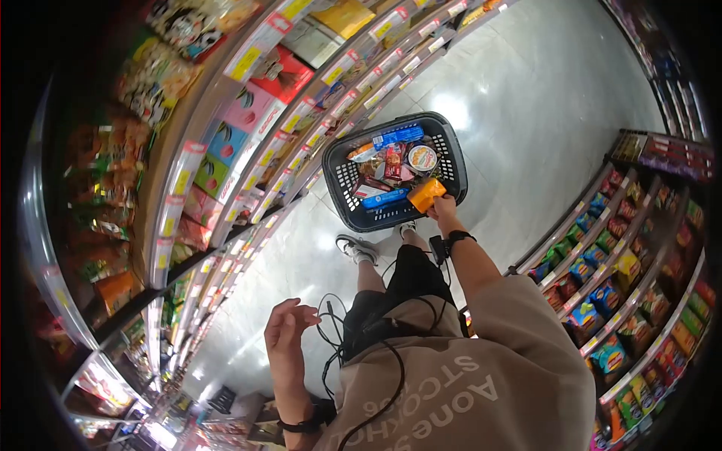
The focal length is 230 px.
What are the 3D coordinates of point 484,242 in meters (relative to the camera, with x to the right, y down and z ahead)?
(0.736, 0.080, 1.363)

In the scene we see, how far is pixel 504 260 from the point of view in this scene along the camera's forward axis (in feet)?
4.42

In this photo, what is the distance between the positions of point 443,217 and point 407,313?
10.49 inches

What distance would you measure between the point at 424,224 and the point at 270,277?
3.766 feet

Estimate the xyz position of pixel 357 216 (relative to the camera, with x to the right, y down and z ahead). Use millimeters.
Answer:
(-53, -56, 947)

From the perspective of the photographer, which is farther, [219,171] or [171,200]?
[219,171]

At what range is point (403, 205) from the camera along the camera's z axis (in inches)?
40.80

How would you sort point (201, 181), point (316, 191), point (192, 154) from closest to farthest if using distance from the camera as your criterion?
point (192, 154)
point (201, 181)
point (316, 191)

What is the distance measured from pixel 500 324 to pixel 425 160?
2.467 feet

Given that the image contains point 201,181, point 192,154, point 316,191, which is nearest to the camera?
point 192,154

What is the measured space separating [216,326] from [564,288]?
2978 millimetres

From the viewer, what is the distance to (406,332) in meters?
0.46

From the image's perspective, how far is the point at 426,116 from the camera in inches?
30.05

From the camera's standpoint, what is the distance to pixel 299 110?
1.409 ft

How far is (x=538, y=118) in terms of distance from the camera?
3.292 ft

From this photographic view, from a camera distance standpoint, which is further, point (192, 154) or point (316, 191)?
point (316, 191)

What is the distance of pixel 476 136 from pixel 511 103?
1.082 feet

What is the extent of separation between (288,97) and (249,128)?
10.5cm

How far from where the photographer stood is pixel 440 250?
1.733ft

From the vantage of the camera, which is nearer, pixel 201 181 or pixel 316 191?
pixel 201 181

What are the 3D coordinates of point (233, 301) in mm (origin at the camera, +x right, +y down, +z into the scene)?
(-1205, 631, 1712)

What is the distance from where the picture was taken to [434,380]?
9.23 inches

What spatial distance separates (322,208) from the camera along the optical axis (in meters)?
1.40
